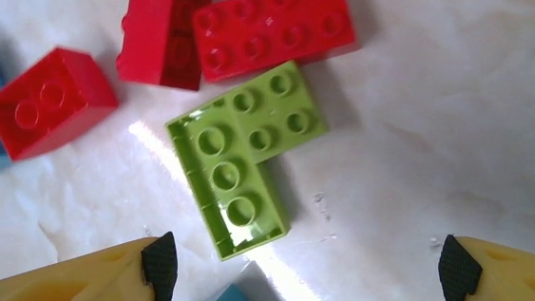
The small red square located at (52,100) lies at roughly 166 mm from the camera.
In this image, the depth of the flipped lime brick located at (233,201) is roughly 160 mm.
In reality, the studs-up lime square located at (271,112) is 31 mm wide.
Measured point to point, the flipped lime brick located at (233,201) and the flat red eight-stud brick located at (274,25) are 76 mm apart.
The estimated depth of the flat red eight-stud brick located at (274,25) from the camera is 147 mm.
